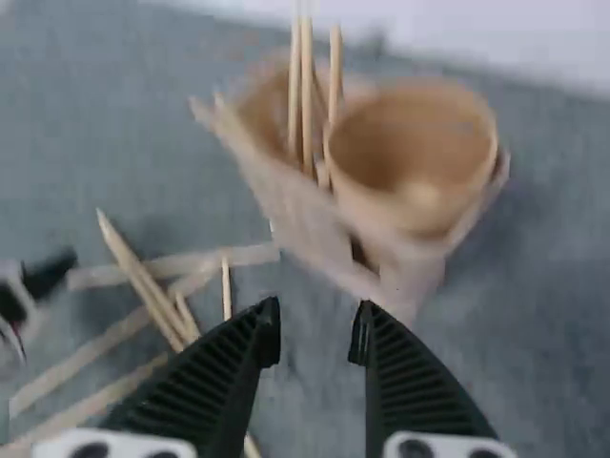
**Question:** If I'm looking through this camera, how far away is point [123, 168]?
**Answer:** 16.5in

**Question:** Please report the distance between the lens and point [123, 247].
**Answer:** 15.1in

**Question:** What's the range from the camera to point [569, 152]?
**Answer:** 14.7in

